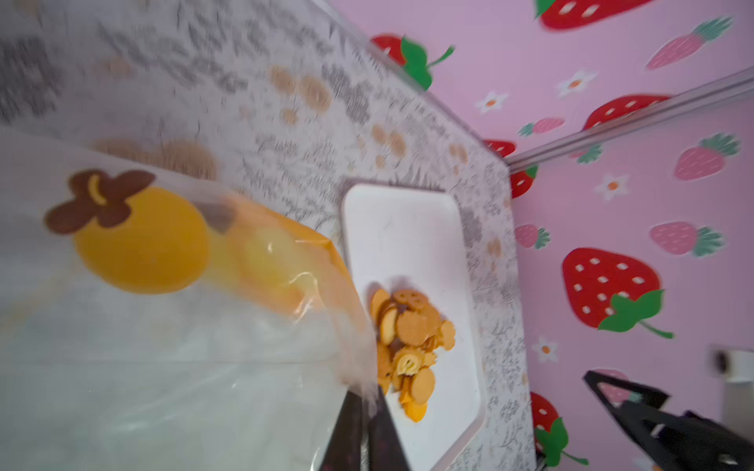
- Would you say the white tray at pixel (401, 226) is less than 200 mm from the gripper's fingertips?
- No
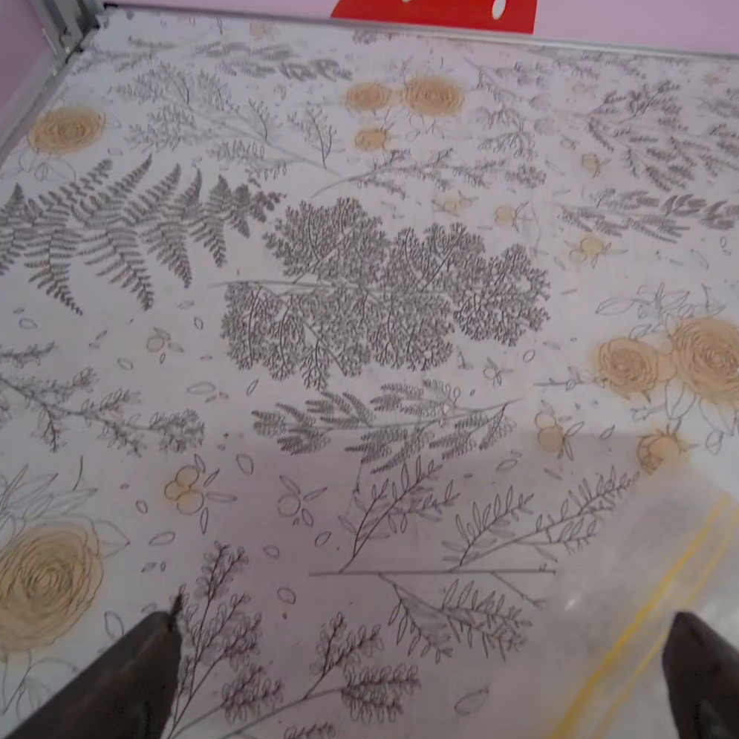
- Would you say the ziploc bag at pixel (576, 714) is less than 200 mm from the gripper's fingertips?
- Yes
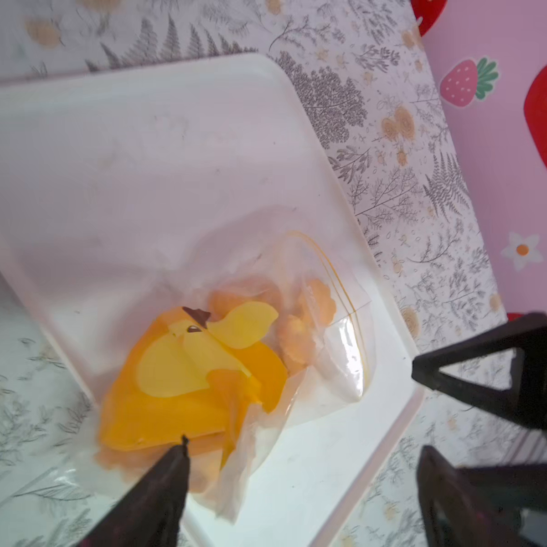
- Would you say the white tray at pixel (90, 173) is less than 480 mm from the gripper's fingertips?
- Yes
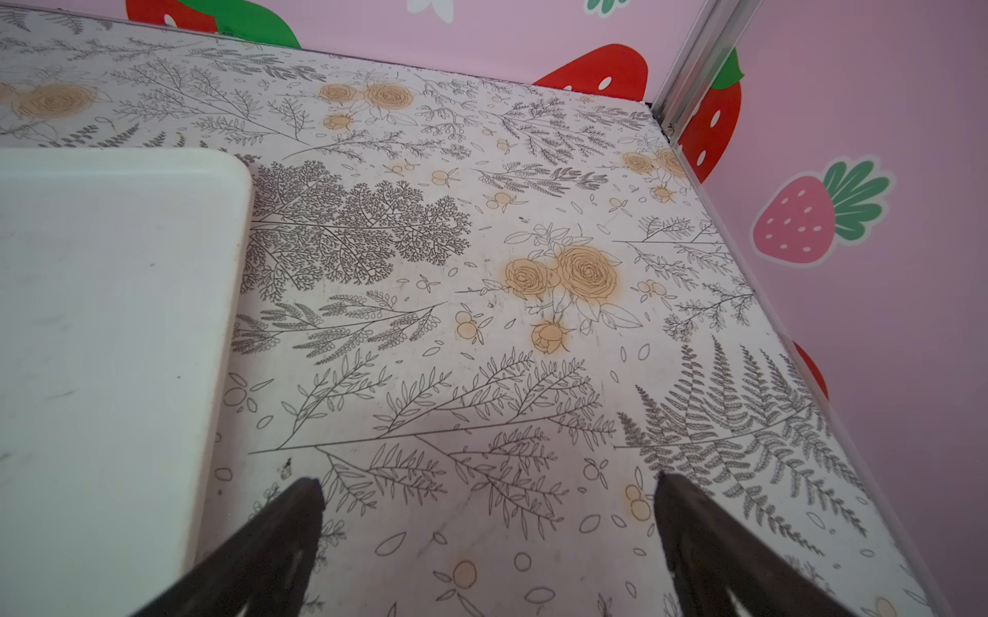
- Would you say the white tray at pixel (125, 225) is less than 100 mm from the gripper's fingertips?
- No
